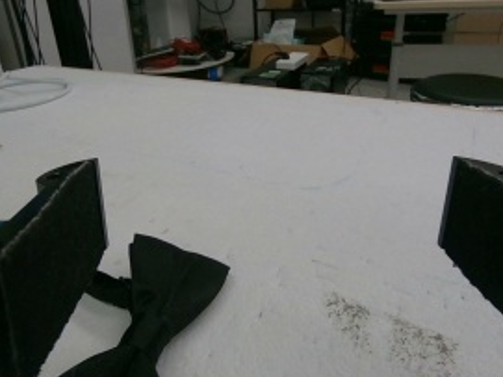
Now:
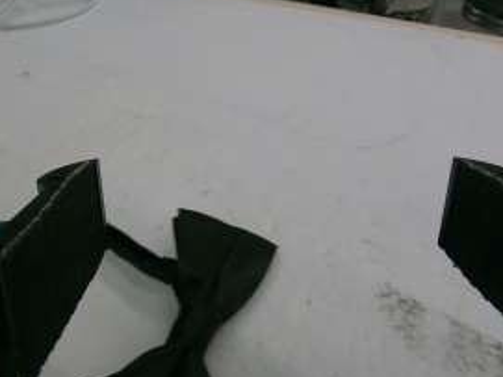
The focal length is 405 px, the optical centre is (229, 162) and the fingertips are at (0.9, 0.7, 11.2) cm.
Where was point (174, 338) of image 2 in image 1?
[124, 342]
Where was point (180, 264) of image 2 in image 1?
[134, 281]
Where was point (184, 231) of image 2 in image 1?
[139, 252]
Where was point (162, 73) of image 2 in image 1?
[129, 140]
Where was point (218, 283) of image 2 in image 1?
[170, 293]
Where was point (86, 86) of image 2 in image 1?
[56, 153]
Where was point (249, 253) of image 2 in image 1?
[202, 270]
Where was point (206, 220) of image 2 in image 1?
[160, 243]
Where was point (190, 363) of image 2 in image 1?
[139, 364]
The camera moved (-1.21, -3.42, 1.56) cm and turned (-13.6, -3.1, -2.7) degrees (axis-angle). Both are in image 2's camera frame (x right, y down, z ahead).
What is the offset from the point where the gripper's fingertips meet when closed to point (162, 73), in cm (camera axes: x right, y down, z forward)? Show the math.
Same point in image 1: (129, 140)
Lens distortion: small
Without the rotation = (129, 140) rotated by (13.6, 3.1, 2.7) degrees = (152, 37)
Shift in y = 37 − 73 = -36 px
Pixels from centre = 37 − 162 = -125 px
Depth = (focal length × move down − pixels from centre × move ahead) / shift = (405 × (-3.42) − (-125) × 1.56) / (-36) = (-1385.1 − (-195)) / (-36) = -1190.1 / (-36) = 33.1 cm
Right of the camera = (x − centre x) × depth / focal length = (162 − 229) × 33.1 / 405 = -5.5 cm
Down from the camera = (y − centre y) × depth / focal length = (73 − 162) × 33.1 / 405 = -7.3 cm
Offset = (right, down, depth) − fingertips = (-5.5, -7.3, 33.1) − (0.9, 0.7, 11.2) = (-6.4, -8.0, 21.9) cm
Between the fingers? no
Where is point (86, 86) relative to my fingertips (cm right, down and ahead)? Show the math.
Same point in image 1: (56, 153)
Lens distortion: small
Without the rotation = (56, 153) rotated by (13.6, 3.1, 2.7) degrees = (79, 48)
Shift in y = 48 − 86 = -38 px
Pixels from centre = 48 − 162 = -114 px
Depth = (focal length × move down − pixels from centre × move ahead) / shift = (405 × (-3.42) − (-114) × 1.56) / (-38) = (-1385.1 − (-177.84)) / (-38) = -1207.26 / (-38) = 31.8 cm
Right of the camera = (x − centre x) × depth / focal length = (86 − 229) × 31.8 / 405 = -11.2 cm
Down from the camera = (y − centre y) × depth / focal length = (86 − 162) × 31.8 / 405 = -6.0 cm
Offset = (right, down, depth) − fingertips = (-11.2, -6.0, 31.8) − (0.9, 0.7, 11.2) = (-12.1, -6.7, 20.6) cm
Between the fingers? no
